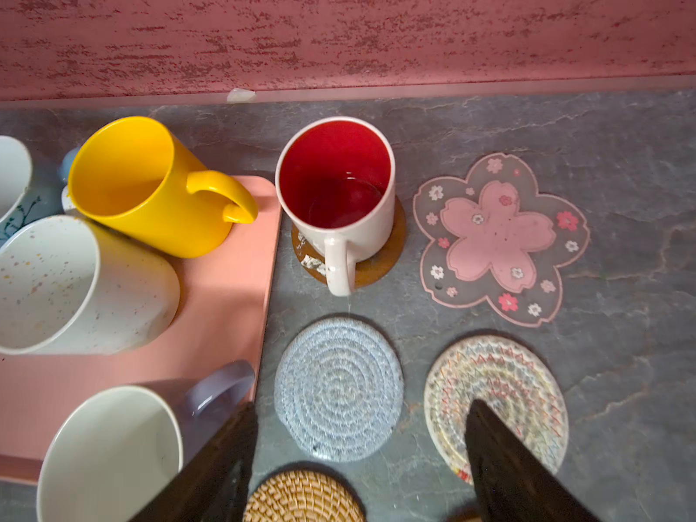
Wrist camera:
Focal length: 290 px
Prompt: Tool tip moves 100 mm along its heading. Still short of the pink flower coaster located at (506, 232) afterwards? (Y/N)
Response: Y

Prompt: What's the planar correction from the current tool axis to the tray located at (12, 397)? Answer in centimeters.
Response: Left by 31.8 cm / down by 14.8 cm

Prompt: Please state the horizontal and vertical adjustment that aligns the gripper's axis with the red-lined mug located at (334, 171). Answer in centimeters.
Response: Left by 1.7 cm / up by 3.0 cm

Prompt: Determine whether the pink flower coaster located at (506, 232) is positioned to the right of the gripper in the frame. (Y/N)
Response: Y

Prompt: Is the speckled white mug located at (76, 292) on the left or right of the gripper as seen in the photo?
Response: Left

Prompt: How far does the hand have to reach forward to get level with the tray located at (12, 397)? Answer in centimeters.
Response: 12.9 cm

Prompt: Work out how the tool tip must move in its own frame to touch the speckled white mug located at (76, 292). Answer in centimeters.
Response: Left by 24.2 cm / down by 5.7 cm / forward by 15.5 cm

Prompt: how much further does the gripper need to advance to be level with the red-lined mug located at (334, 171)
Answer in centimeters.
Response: 20.6 cm

